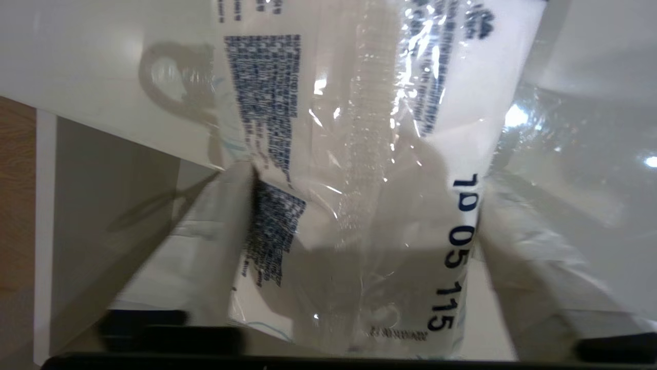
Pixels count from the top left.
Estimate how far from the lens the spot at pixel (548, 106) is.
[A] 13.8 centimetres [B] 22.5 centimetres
A
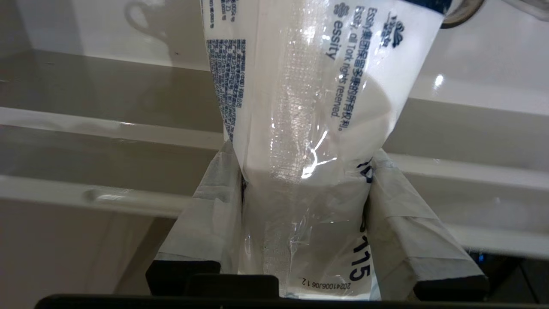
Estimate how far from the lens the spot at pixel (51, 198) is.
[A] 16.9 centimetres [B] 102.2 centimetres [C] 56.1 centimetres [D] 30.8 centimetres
A
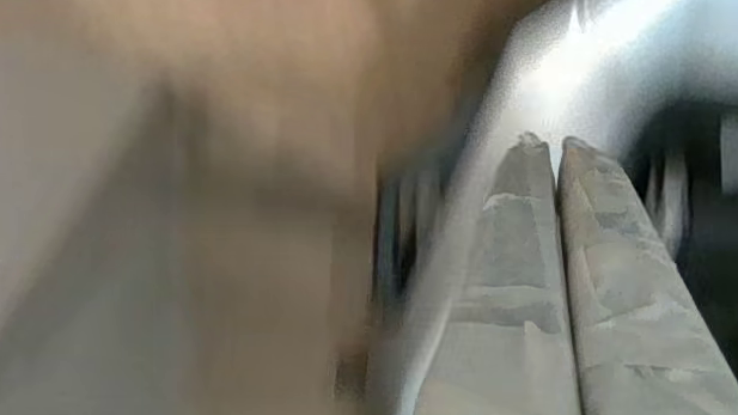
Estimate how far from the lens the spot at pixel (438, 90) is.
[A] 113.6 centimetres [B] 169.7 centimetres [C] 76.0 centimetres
C
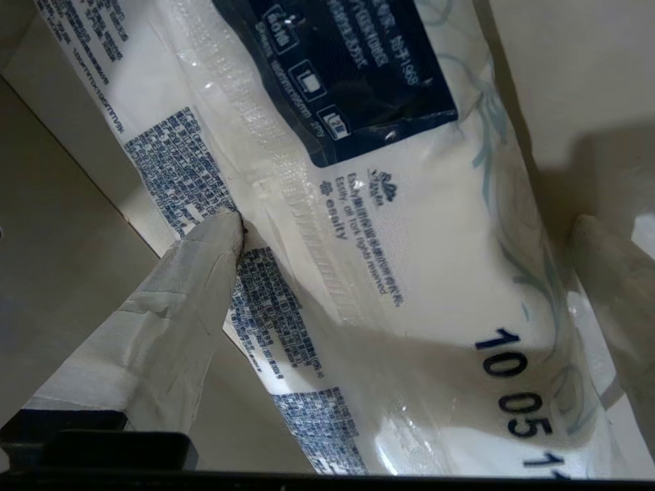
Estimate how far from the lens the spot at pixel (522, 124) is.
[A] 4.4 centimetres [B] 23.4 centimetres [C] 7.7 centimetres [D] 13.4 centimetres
D
